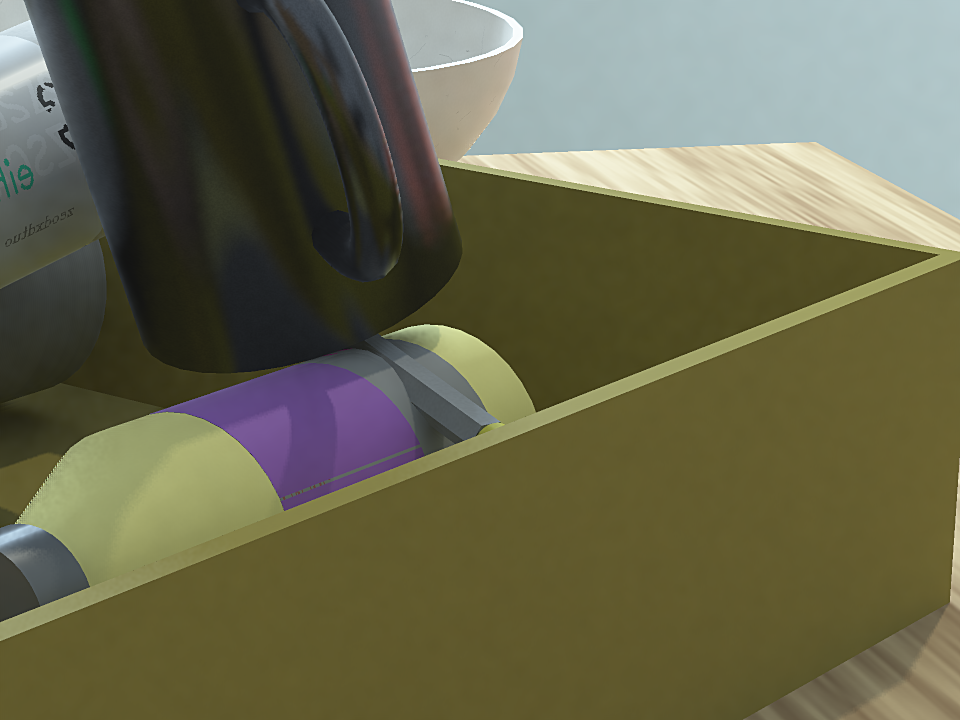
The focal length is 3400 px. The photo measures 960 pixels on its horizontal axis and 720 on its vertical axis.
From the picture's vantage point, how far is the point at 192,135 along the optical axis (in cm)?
65.5

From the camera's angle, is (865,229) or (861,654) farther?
(865,229)

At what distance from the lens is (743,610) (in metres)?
0.637

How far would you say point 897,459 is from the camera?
679 mm

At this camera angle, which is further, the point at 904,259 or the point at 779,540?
the point at 904,259

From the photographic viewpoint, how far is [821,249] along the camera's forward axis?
70.5 centimetres

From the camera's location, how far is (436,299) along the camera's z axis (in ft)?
2.514

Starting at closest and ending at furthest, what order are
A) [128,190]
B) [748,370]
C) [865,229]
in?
1. [748,370]
2. [128,190]
3. [865,229]

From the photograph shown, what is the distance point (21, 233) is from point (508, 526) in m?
0.184

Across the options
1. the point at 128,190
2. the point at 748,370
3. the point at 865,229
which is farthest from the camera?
the point at 865,229

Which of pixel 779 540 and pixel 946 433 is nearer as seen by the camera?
pixel 779 540

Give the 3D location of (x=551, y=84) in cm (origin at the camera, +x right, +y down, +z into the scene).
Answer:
(9.1, -35.0, 432.2)

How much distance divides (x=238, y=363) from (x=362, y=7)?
0.076 metres

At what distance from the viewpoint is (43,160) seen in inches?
27.95

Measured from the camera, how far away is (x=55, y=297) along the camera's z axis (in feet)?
2.558

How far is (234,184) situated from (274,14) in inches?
1.81

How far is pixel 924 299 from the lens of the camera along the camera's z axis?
0.676m

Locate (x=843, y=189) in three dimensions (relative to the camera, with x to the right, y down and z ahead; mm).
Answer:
(116, -54, 1085)

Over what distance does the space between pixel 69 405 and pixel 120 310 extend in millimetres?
26

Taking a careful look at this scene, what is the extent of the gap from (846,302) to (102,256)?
21.3cm

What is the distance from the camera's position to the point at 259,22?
0.647 meters

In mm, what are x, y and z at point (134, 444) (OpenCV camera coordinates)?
(-63, 16, 625)

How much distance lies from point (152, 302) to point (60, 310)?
103 millimetres
